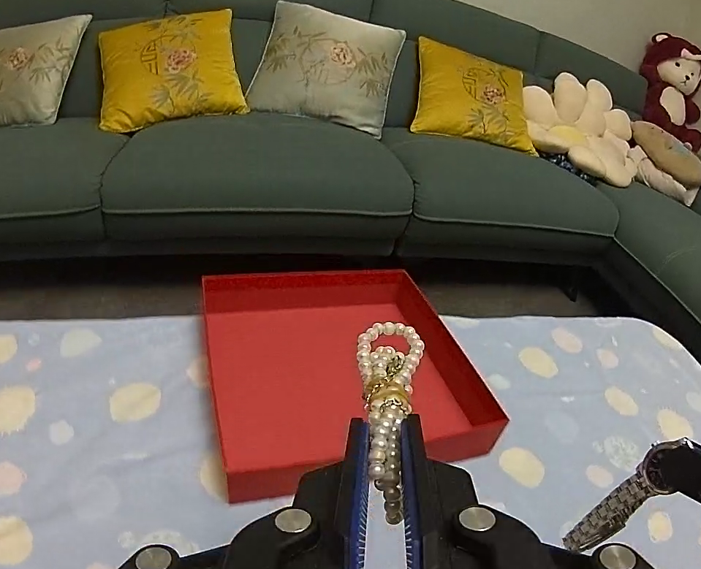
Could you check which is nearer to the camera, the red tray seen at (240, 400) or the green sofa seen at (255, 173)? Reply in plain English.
Between the green sofa seen at (255, 173) and the red tray seen at (240, 400), the nearer to the camera turns out to be the red tray.
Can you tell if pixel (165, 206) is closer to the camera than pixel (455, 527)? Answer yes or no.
no
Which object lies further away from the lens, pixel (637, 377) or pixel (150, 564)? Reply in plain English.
Of pixel (637, 377) and pixel (150, 564), the one farther from the camera is pixel (637, 377).
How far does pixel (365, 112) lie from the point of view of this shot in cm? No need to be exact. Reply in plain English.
The z-distance from the camera to pixel (365, 112) is 127 cm.
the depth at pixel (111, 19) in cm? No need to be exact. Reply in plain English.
Pixel (111, 19) is at a depth of 115 cm.
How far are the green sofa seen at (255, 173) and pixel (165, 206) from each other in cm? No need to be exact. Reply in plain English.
Straight-line distance, the green sofa seen at (255, 173) to pixel (165, 206): 20 cm.
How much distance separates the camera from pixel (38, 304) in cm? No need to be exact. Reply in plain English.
The distance from the camera to pixel (38, 304) comes out to 100 cm.
